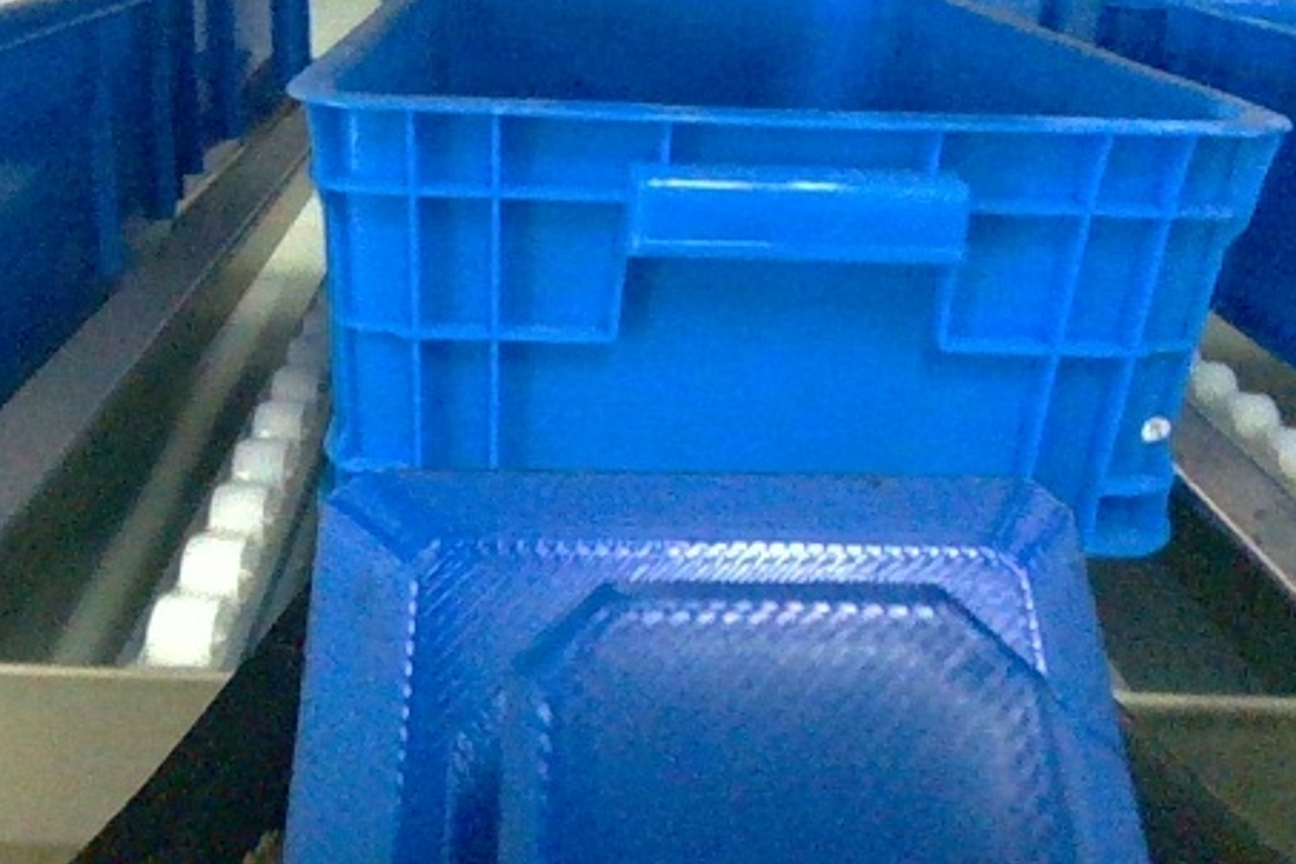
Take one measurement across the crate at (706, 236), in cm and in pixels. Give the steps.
Actual size ≈ 29.7 cm
Edge pixels: (321, 194), (1208, 291)
Apparent size = √((1208 − 321)² + (291 − 194)²) = 892 px
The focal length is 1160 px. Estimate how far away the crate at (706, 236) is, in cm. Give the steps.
Depth = focal length × actual size ÷ apparent size = 1160 × 29.7 ÷ 892 = 38.6 cm
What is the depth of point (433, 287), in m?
0.38
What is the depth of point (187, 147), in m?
0.80
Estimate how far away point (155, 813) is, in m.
0.06
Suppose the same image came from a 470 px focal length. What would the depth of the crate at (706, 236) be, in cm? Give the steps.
Depth = focal length × actual size ÷ apparent size = 470 × 29.7 ÷ 892 = 15.6 cm
